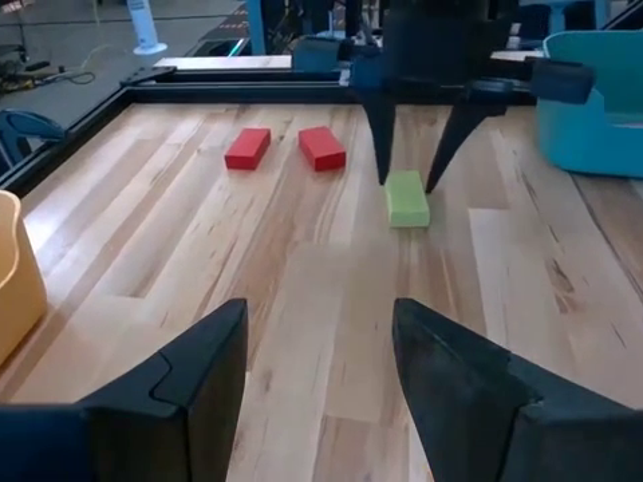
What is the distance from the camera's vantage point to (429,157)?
42.0cm

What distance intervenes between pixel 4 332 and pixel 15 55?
4343 millimetres

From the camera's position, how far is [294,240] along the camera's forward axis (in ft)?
1.096

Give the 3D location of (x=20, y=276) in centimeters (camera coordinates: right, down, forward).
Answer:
(-18.0, 2.1, 24.4)

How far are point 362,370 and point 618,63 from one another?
15.73 inches

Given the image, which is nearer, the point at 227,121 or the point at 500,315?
the point at 500,315

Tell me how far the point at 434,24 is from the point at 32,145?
18.21 inches

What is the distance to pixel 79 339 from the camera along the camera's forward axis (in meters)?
0.265

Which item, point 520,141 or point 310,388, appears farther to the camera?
point 520,141

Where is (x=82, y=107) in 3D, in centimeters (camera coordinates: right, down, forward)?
(-156.8, -87.5, 271.9)

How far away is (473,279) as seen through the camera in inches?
11.67

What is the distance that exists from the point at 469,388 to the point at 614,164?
37.2 cm

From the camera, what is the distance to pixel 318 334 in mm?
264

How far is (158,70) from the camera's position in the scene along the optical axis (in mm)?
602

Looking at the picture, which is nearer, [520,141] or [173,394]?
[173,394]

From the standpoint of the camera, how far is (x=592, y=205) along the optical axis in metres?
0.353

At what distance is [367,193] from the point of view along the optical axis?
379 millimetres
